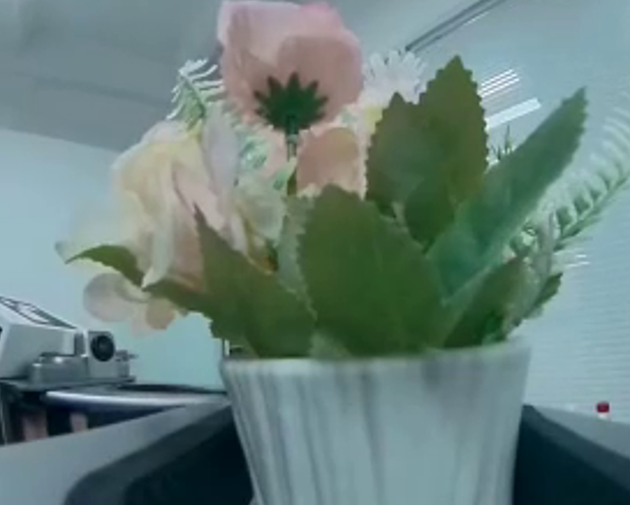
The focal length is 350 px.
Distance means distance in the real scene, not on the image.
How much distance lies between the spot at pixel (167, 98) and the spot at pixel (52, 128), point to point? 102 cm
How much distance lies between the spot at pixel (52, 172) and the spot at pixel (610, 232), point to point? 341 cm
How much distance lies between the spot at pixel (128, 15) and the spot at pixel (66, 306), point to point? 229 cm
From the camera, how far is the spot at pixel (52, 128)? 249 cm
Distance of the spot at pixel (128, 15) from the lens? 237 cm
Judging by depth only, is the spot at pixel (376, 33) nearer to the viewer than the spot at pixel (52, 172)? yes
